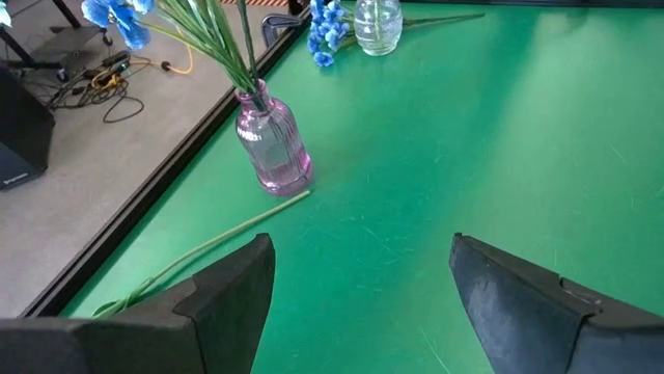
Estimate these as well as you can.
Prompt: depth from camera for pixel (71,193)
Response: 5.7ft.

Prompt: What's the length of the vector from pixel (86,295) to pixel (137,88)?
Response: 7.7ft.

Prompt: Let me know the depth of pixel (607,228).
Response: 1.0ft.

